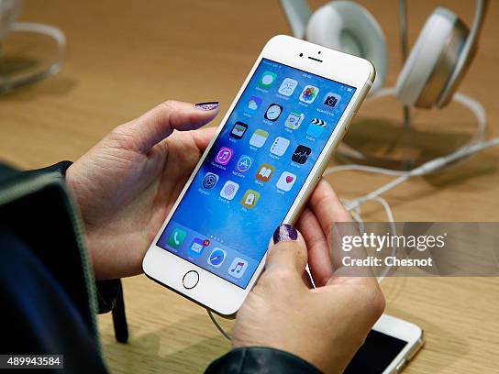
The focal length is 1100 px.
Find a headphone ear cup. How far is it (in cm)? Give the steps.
Position in the image: (431, 60)
Edges: (410, 104), (453, 13)
Size in pixels = √((453 - 410)² + (104 - 13)²) = 101 px
Physical size ≈ 7.5 cm
Distance = focal length × physical size / size in pixels = 1100 × 7.5 / 101 = 81.7 cm
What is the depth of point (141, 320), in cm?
73.6
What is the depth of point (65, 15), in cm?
116.0
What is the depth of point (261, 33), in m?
1.073
